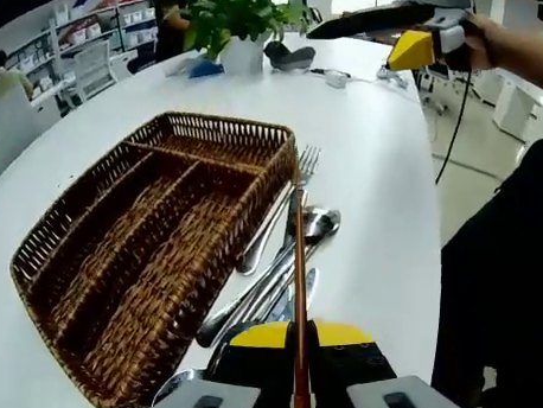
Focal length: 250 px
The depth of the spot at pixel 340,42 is 124.9 cm.
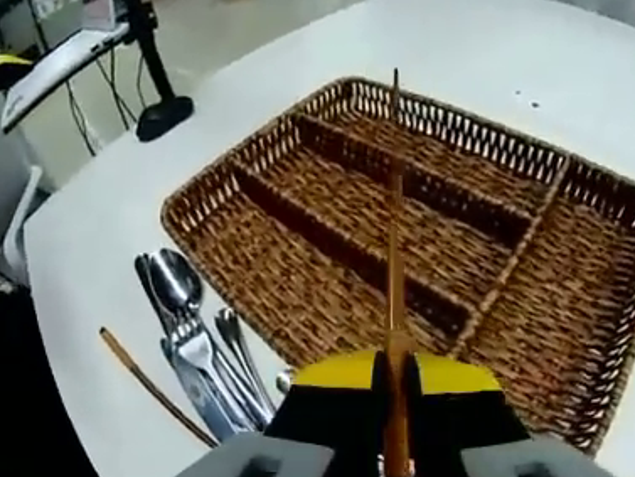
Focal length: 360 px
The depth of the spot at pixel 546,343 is 19.7 cm.
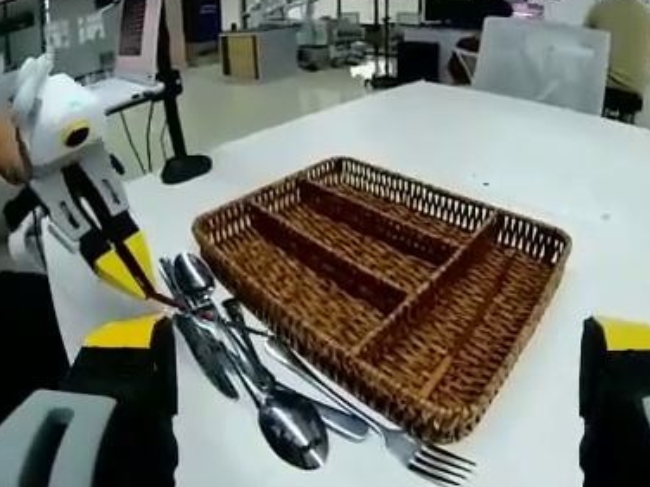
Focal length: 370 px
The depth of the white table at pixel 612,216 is 44.0 cm.
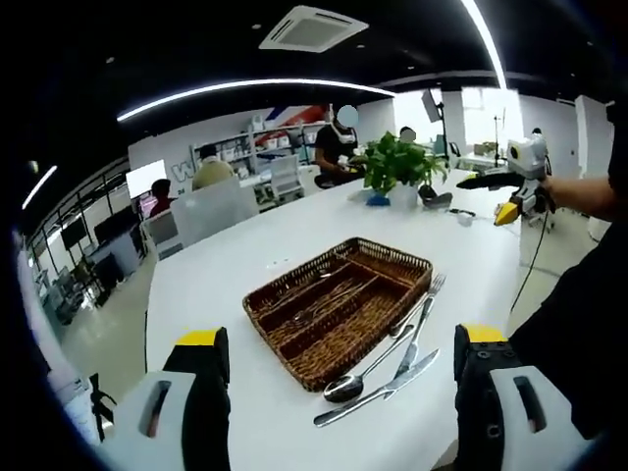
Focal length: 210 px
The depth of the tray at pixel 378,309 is 38.8 cm.
